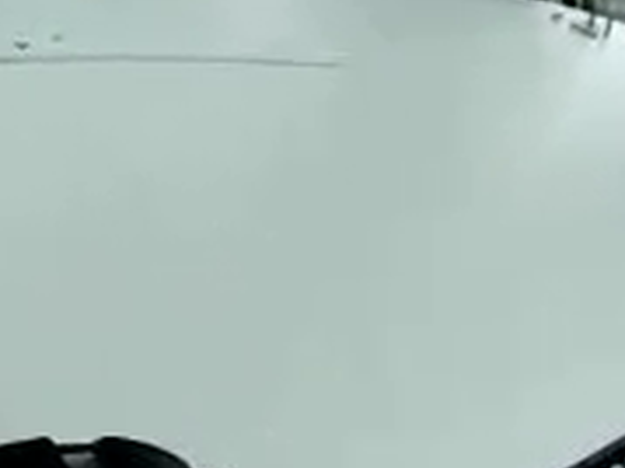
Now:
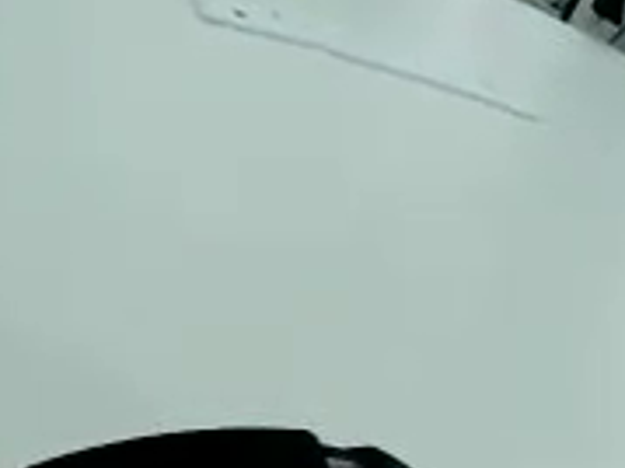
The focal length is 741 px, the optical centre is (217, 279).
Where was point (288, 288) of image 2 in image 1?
[105, 298]
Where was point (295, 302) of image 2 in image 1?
[113, 309]
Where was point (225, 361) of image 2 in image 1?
[57, 382]
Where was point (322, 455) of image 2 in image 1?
[59, 453]
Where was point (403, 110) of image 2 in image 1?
[197, 92]
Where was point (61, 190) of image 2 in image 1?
out of view
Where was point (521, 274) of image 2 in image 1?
[337, 219]
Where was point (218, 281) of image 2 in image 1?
[38, 310]
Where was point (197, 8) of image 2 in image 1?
out of view
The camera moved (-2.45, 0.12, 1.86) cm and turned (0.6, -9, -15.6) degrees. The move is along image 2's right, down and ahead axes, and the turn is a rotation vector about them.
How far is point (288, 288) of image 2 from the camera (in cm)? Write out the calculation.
Match in image 1: (105, 298)
Lens distortion: small
Corrected for the turn = (105, 298) rotated by (-0.6, 9, 15.6) degrees = (219, 291)
Disparity in x = 219 - 288 = -69 px
Pixels from centre = 219 - 217 = 2 px
Depth = (focal length * move right - pixels from centre * move ahead) / disparity = (741 * (-2.45) - 2 * 1.86) / (-69) = (-1815.45 - 3.72) / (-69) = -1819.17 / (-69) = 26.4 cm
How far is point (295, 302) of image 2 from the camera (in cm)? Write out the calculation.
Match in image 1: (113, 309)
Lens distortion: small
Corrected for the turn = (113, 309) rotated by (-0.6, 9, 15.6) degrees = (223, 303)
Disparity in x = 223 - 295 = -72 px
Pixels from centre = 223 - 217 = 6 px
Depth = (focal length * move right - pixels from centre * move ahead) / disparity = (741 * (-2.45) - 6 * 1.86) / (-72) = (-1815.45 - 11.16) / (-72) = -1826.61 / (-72) = 25.4 cm
